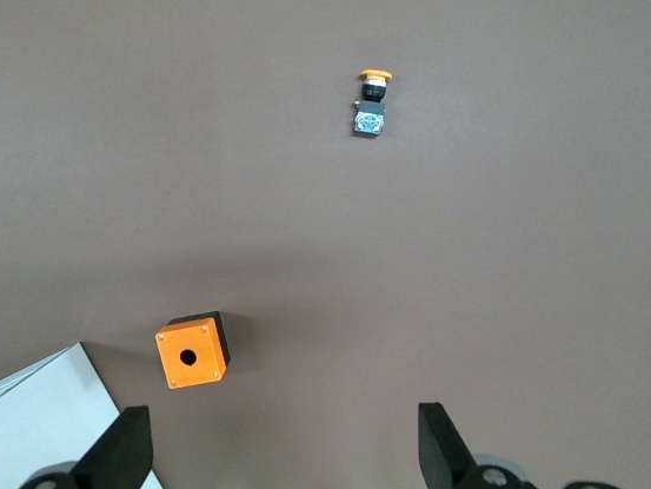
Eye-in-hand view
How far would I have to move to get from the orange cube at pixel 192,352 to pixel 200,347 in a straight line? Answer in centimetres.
2.1 centimetres

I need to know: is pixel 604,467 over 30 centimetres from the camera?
yes

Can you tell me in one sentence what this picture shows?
Looking past two black gripper fingers, you see a plain greyish-brown surface with an orange and black box with a hole in it, a small part with a yellow cap, and the corner of something white at the lower left.

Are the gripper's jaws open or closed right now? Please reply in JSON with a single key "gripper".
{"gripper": "open"}

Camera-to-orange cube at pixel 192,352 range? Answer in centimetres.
59.6 centimetres

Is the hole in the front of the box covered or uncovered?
Uncovered

